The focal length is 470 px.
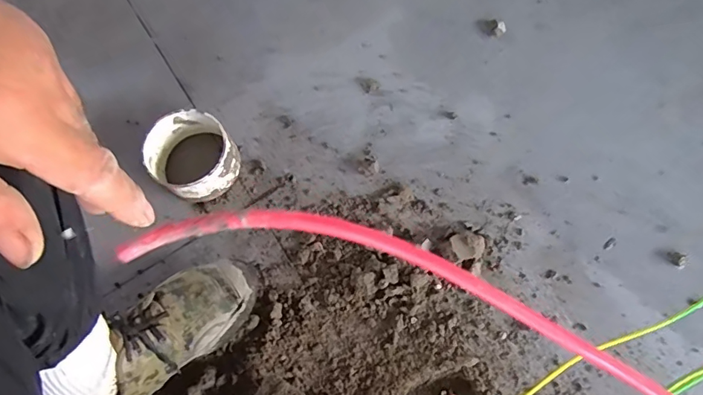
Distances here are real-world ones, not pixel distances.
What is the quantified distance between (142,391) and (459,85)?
0.57 m

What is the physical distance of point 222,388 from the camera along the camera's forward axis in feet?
1.83

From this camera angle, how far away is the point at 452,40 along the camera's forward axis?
715 millimetres

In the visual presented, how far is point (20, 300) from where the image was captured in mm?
333

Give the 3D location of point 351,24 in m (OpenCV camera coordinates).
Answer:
(0.000, -0.270, 0.728)

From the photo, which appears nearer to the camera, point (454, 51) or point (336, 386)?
point (336, 386)

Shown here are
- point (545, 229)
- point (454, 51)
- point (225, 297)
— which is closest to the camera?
point (225, 297)

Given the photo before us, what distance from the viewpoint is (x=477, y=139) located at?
2.163 feet

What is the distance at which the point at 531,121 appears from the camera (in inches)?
26.15

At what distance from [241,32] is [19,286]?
1.727ft

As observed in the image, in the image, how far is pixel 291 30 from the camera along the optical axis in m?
0.74

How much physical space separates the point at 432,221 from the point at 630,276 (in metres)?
0.26

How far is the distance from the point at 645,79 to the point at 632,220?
0.718 feet

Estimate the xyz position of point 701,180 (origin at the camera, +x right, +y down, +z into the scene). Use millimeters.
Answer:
(467, -22, 621)

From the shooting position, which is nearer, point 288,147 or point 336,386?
point 336,386

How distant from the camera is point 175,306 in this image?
1.798 feet

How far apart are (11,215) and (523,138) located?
0.61 m

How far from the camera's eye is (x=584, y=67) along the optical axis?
689 mm

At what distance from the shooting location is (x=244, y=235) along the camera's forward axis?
63.6 cm

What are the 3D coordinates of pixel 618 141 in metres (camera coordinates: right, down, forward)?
(0.374, -0.079, 0.651)

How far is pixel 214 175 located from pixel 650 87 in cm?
62.8

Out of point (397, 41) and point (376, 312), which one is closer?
point (376, 312)

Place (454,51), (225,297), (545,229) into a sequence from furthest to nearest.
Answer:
(454,51) > (545,229) > (225,297)
